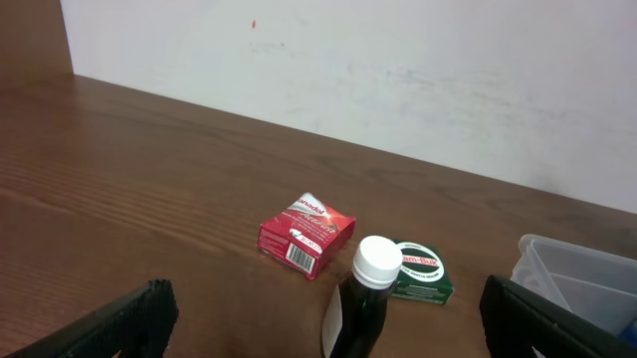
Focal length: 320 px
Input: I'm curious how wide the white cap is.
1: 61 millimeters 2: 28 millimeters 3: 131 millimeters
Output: 2
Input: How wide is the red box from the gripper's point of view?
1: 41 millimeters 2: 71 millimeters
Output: 2
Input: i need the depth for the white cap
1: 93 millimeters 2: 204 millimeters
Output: 2
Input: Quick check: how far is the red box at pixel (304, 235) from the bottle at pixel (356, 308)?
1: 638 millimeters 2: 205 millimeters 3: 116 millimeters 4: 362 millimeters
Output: 3
